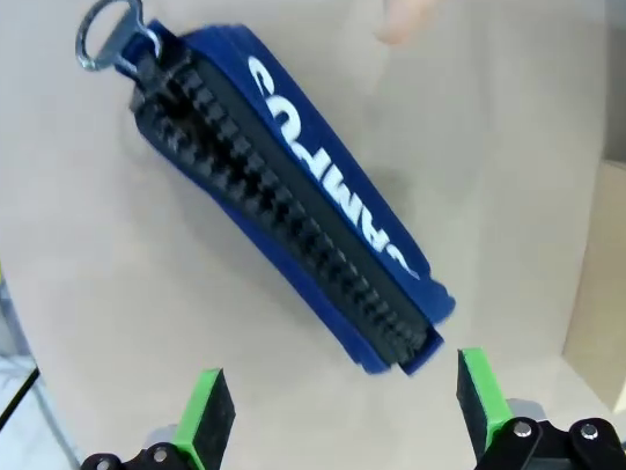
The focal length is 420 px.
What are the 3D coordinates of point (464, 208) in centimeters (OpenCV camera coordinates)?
(10.3, -1.8, 27.4)

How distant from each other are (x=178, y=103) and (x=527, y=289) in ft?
0.920

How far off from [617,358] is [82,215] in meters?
0.401

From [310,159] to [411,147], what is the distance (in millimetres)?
109

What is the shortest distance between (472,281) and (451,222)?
0.167 ft

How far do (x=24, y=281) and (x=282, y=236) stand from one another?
0.783 feet

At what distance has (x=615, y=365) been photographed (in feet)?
0.821

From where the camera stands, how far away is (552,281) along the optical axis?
299 mm

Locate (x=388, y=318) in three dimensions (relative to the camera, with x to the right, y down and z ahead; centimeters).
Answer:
(3.3, 3.7, 18.1)

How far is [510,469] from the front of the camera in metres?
0.073

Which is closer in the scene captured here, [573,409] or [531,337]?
[531,337]

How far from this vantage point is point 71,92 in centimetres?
23.1

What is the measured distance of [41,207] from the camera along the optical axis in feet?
0.832

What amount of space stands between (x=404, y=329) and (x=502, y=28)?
0.204 metres

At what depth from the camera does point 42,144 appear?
0.240m

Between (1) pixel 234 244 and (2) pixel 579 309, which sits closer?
(1) pixel 234 244

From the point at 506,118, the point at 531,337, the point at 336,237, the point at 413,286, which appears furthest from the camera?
the point at 531,337

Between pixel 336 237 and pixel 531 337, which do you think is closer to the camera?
pixel 336 237

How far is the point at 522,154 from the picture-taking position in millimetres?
264

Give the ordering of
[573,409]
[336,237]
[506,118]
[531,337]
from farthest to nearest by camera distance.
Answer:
[573,409] > [531,337] > [506,118] > [336,237]

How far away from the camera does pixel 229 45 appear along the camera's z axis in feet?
0.528

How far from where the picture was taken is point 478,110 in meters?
0.253

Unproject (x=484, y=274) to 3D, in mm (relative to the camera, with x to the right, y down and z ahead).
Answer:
(126, 29, 292)
